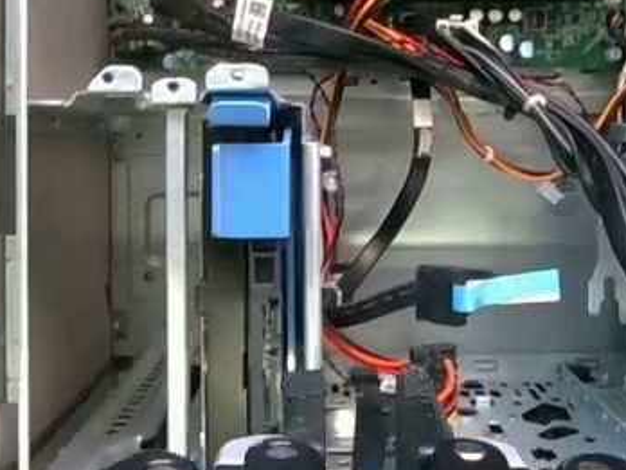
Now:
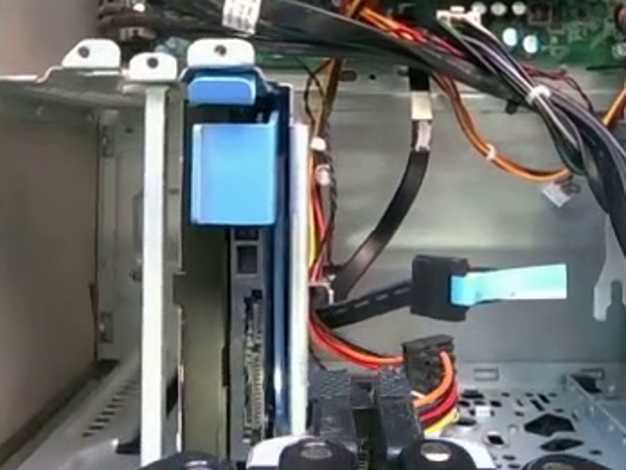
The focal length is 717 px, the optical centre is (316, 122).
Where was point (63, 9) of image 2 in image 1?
[77, 25]
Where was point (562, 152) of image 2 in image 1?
[556, 156]
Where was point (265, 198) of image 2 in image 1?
[281, 214]
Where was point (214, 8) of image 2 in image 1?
[224, 23]
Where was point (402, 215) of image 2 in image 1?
[403, 218]
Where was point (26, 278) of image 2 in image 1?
[49, 284]
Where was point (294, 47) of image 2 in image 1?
[301, 60]
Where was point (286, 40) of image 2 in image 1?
[294, 53]
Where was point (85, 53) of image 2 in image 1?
[109, 78]
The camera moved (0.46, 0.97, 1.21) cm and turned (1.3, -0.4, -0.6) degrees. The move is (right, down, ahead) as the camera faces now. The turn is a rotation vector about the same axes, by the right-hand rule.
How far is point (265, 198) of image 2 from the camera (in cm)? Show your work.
Match in image 1: (281, 214)
Lens distortion: small
With the camera's turn undone = (281, 214) rotated by (-1.3, 0.4, 0.6) degrees = (285, 230)
Disparity in y = 230 - 198 = 32 px
Pixels from centre = 230 - 122 = 108 px
Depth = (focal length × move down - pixels from centre × move ahead) / disparity = (717 × 0.97 - 108 × 1.21) / 32 = (695.49 - 130.68) / 32 = 564.81 / 32 = 17.7 cm
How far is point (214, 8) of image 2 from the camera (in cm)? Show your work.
Match in image 1: (224, 23)
Lens distortion: small
With the camera's turn undone = (224, 23) rotated by (-1.3, 0.4, 0.6) degrees = (230, 39)
Disparity in y = 39 - 8 = 31 px
Pixels from centre = 39 - 122 = -83 px
Depth = (focal length × move down - pixels from centre × move ahead) / disparity = (717 × 0.97 - (-83) × 1.21) / 31 = (695.49 - (-100.43)) / 31 = 795.92 / 31 = 25.7 cm
